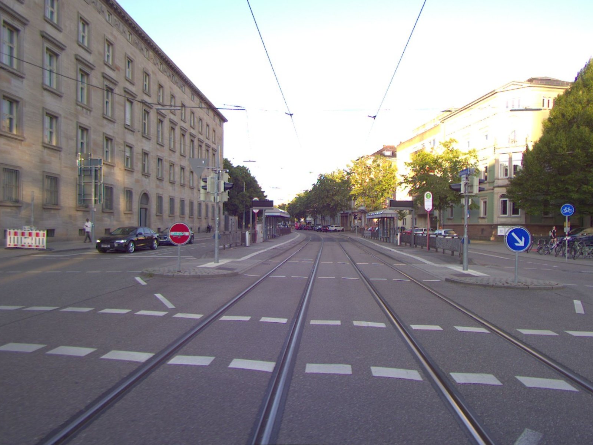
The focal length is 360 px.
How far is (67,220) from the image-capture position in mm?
27382

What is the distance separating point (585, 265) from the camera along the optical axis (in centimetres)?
1603

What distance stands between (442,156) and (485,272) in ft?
118

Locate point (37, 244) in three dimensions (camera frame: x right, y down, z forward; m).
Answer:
(-14.49, 1.18, 20.20)

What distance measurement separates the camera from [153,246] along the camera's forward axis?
75.5ft

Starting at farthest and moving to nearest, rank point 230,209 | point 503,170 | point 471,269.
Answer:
point 230,209, point 503,170, point 471,269

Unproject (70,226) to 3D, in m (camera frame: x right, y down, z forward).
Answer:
(-17.37, 0.27, 27.79)

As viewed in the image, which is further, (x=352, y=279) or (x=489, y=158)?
(x=489, y=158)

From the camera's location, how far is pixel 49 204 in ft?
83.4

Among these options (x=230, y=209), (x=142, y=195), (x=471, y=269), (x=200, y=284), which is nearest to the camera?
(x=200, y=284)

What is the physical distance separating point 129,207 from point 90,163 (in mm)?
10642

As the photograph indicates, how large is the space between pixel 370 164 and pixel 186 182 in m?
33.6

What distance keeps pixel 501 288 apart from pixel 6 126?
27.9 meters

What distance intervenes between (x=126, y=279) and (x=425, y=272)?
359 inches

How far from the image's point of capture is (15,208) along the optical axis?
74.7 ft

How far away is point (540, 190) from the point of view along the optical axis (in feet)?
105

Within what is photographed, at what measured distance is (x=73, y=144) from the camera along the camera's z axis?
2796 centimetres

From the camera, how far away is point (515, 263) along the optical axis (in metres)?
15.4

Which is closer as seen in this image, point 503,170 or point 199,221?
point 503,170

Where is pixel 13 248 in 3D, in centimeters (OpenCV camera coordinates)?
(-1507, 134, 1918)

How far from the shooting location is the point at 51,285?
8.52 metres

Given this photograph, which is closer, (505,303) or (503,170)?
(505,303)

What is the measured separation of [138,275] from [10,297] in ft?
10.6
